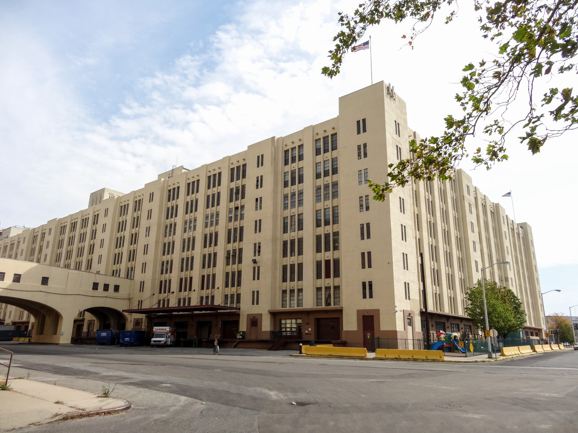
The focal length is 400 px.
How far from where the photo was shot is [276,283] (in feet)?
173

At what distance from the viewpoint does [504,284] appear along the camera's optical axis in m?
79.8

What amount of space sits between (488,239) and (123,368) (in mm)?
74546

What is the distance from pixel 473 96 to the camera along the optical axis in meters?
8.55

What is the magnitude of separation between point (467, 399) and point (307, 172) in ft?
141

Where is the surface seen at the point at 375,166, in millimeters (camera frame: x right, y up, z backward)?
(10152, 5804, -46812)

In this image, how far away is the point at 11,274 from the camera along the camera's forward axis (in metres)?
54.4

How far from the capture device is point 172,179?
72.7 metres

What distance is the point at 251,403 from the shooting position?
11.7 m

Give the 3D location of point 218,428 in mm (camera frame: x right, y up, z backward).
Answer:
(-1525, -4606, -8695)

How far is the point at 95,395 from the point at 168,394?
220 cm

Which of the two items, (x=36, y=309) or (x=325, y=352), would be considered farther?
(x=36, y=309)

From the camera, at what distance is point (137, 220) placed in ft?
247

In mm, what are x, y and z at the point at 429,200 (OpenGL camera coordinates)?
(20789, 2328, -59344)

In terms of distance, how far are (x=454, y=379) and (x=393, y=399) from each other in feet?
23.7

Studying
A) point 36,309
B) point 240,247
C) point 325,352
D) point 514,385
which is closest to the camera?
point 514,385

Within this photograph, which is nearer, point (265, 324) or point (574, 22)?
point (574, 22)

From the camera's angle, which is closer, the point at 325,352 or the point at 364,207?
the point at 325,352

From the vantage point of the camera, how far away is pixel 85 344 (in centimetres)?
6347

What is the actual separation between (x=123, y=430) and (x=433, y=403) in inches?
334

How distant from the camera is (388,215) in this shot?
1761 inches

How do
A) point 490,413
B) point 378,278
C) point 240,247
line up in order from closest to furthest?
point 490,413 → point 378,278 → point 240,247

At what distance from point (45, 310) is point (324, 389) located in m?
67.0
